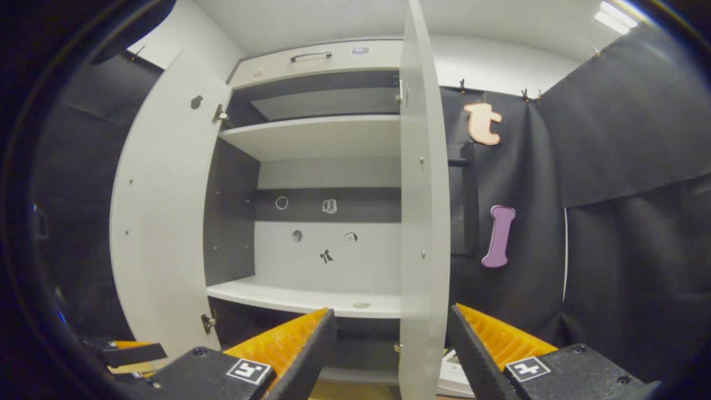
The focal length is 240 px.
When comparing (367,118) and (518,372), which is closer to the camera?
(518,372)

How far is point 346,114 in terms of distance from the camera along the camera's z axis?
743 millimetres

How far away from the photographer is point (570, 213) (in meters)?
0.677

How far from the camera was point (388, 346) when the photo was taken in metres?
0.609

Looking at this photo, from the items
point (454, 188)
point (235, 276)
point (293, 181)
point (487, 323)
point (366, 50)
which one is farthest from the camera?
point (454, 188)

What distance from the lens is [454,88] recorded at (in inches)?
40.91

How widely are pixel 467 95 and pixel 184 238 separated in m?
1.306

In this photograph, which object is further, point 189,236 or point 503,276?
point 503,276

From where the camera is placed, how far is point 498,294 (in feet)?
2.468

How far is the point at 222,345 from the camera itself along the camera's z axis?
0.463 m

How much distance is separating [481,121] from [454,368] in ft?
3.596

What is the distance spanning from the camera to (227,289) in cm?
51.4

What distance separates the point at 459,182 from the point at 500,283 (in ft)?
1.615

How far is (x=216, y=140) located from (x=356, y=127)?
0.370 metres

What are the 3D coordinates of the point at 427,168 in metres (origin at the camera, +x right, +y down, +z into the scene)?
(0.060, -0.031, 0.194)

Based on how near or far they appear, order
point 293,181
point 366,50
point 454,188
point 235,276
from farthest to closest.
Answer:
1. point 454,188
2. point 293,181
3. point 235,276
4. point 366,50

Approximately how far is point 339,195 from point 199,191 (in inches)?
15.60

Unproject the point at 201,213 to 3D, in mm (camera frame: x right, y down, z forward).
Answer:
(-377, 29, 493)

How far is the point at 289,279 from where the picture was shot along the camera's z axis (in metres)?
0.695

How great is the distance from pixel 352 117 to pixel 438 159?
1.209 feet

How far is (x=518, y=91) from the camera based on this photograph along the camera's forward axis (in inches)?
40.01

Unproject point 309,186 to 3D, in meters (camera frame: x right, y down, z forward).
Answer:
(-0.146, -0.047, 0.736)

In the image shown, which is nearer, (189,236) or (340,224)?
(189,236)
